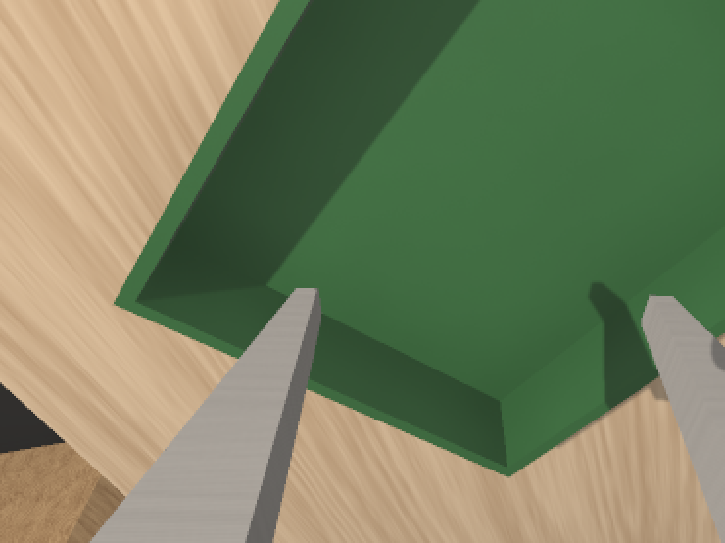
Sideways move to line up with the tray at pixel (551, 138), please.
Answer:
Right: 3.2 cm
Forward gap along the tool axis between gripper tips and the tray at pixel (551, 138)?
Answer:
10.2 cm
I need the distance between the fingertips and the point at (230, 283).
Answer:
15.3 cm
